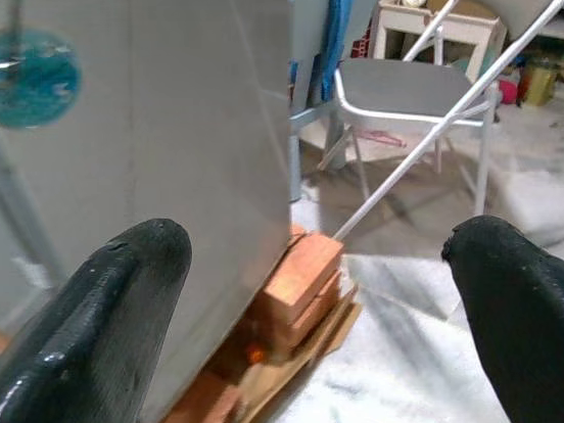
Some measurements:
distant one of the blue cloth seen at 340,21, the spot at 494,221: blue cloth seen at 340,21
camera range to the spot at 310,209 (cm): 128.9
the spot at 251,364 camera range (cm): 88.3
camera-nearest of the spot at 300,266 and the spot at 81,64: spot at 81,64
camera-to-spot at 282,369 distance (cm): 87.2
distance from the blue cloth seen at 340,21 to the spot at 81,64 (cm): 87.3
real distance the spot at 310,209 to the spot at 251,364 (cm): 54.5
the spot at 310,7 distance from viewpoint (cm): 98.2
